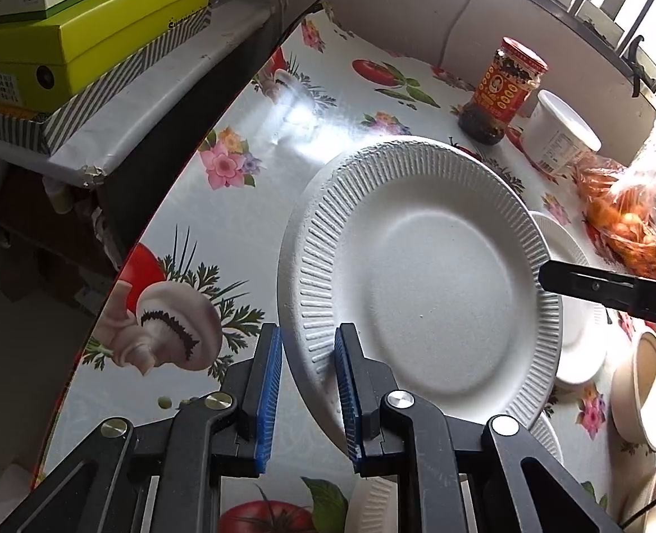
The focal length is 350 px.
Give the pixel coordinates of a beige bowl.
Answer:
(641, 387)

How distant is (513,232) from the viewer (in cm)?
18.2

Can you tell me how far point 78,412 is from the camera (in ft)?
0.449

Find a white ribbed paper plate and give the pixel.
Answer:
[425, 280]

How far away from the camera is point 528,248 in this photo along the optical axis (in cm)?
18.1

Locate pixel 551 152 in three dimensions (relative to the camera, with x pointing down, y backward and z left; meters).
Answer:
(-0.151, -0.386, -0.313)

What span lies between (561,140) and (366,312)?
0.416 meters

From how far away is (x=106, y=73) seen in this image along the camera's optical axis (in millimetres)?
232

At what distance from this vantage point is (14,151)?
208mm

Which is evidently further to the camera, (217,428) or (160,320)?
(160,320)

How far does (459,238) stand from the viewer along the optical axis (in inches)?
6.91

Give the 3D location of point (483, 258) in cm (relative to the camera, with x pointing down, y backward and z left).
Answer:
(-0.4, -17.7, -8.6)

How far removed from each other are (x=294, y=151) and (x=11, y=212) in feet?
1.875

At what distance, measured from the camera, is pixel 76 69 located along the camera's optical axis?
19.5 cm

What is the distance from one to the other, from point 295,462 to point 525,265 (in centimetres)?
17.0

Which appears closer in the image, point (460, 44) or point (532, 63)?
point (532, 63)

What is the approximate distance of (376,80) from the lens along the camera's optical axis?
0.399 m

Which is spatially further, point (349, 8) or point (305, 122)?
point (349, 8)

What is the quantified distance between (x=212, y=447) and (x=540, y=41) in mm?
721
